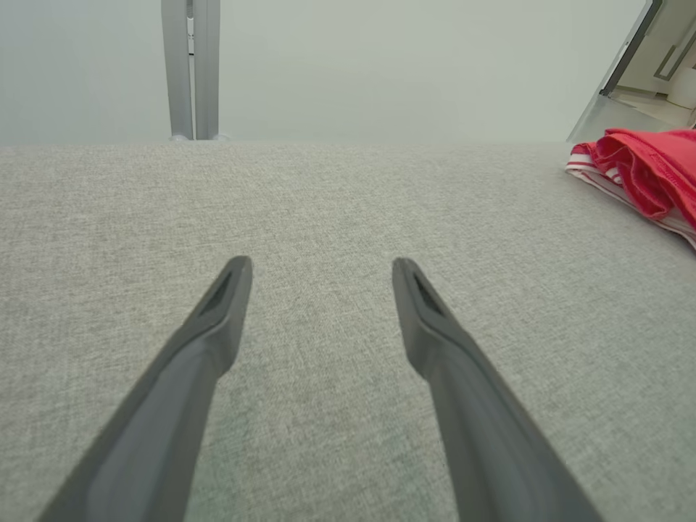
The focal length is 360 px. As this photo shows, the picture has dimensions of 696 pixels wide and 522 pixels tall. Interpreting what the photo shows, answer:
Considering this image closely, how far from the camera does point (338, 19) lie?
553mm

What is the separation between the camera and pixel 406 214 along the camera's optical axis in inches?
9.28

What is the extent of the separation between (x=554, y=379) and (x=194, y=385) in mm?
153

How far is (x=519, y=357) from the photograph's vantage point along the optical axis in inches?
6.46

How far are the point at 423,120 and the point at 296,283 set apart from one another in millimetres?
700

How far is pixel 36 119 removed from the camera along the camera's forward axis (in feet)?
1.456

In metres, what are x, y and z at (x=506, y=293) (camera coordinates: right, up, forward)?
(0.083, -0.017, 0.195)

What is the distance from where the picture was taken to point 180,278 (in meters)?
0.150

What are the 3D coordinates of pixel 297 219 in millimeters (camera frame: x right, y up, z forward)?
(-30, 25, 205)

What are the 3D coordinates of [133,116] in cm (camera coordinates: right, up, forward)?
(-33.3, 22.5, 50.6)

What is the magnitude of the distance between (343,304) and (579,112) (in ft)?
3.609

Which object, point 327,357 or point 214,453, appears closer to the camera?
point 214,453

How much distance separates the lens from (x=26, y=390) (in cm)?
10.1

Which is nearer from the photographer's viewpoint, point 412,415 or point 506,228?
point 412,415

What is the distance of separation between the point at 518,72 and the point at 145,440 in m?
0.948

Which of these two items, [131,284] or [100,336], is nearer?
[100,336]

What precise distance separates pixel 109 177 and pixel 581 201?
0.372m

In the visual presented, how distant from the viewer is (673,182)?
30.3 centimetres

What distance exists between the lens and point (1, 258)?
135 mm

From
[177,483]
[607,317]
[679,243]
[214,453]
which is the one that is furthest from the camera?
[679,243]

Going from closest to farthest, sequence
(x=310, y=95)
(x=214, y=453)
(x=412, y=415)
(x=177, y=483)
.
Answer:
(x=177, y=483)
(x=214, y=453)
(x=412, y=415)
(x=310, y=95)

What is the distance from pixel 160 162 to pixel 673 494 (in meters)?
0.310

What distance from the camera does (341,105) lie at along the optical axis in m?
0.655
